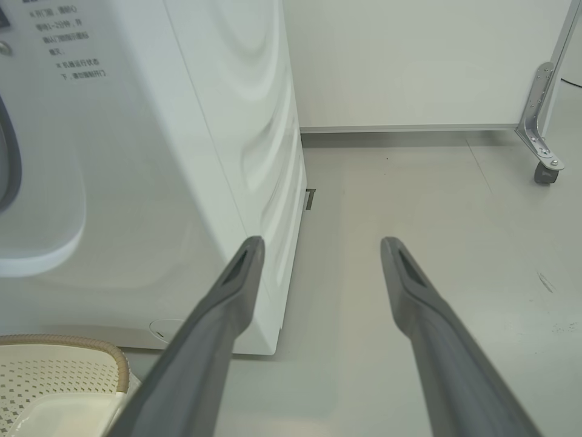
Q: Between the spot at pixel (236, 382) and the caster at (544, 173), what's the distance in m?
A: Approximately 0.803 metres
Q: Please tell me the depth of the spot at pixel (527, 93) as seen from the camera. Answer in m.
A: Approximately 0.709 metres
Q: The spot at pixel (473, 124) and the spot at pixel (9, 48): distance in m?
A: Approximately 0.897 metres
Q: Report the depth value at the caster at (544, 173). Answer in m.
A: Approximately 0.665 metres
Q: Which object, the spot at pixel (9, 48) or the spot at pixel (542, 40), has more distance to the camera?
A: The spot at pixel (542, 40)
Q: Please give distance of the spot at pixel (542, 40) from the spot at pixel (527, 93). Answer in m.
A: Approximately 0.120 metres
Q: Where along the depth axis is the spot at pixel (160, 83), counting from the camera in m?
A: Approximately 0.200 metres
Q: Checking: how far is the spot at pixel (236, 382) from my camera right now in m?
A: Approximately 0.447 metres
